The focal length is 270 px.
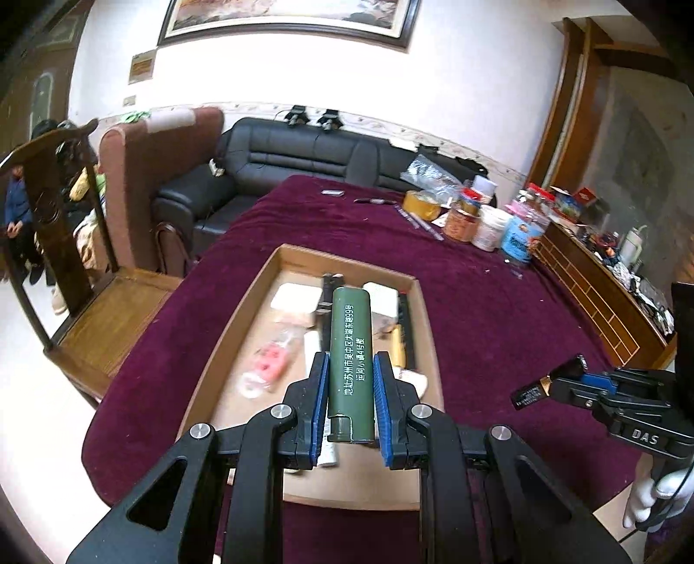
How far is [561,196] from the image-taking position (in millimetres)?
1066

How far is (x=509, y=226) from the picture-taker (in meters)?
0.600

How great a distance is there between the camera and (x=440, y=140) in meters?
1.542

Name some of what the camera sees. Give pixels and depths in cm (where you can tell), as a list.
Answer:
- dark green lighter (350,356): 11.6 cm
- shallow cardboard tray (243,321): 26.7 cm
- wooden chair (87,304)

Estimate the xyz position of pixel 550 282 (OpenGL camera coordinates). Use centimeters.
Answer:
(55.8, 3.0, -58.2)

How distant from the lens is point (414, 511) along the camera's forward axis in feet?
0.530

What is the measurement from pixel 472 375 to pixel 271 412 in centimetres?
29.6

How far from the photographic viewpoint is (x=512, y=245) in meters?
0.599

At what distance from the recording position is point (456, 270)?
19.92 inches

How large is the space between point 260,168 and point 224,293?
4.440 ft

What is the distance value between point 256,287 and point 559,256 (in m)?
1.495

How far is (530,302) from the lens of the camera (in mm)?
489

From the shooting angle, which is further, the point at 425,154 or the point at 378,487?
the point at 425,154

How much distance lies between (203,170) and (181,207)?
1.250 feet

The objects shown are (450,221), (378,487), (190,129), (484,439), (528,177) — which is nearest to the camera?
(484,439)

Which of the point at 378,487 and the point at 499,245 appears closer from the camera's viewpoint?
the point at 378,487

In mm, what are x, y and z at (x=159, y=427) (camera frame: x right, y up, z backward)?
(-160, -114, -163)

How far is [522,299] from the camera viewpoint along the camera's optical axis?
0.491 meters
